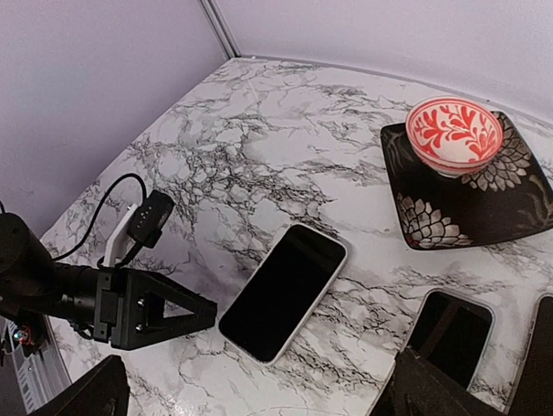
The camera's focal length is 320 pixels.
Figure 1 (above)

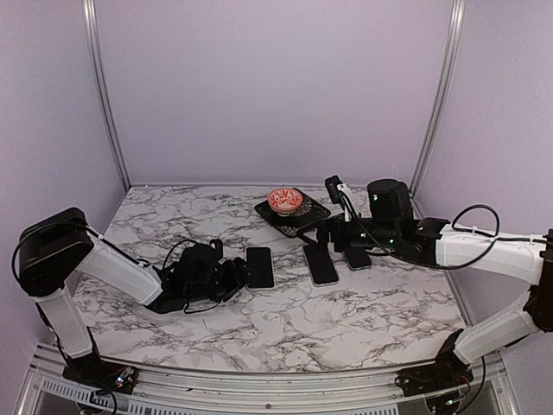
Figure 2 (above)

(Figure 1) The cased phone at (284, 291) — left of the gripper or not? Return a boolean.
false

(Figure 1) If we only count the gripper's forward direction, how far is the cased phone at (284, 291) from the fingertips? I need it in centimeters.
19.4

